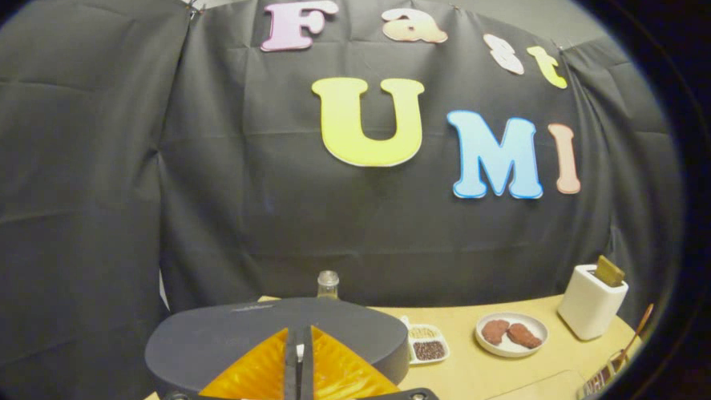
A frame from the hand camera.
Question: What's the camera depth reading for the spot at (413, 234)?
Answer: 74.9 cm

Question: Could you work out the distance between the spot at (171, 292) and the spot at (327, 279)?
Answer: 68.5 cm

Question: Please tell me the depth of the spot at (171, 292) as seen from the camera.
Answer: 69.6 cm

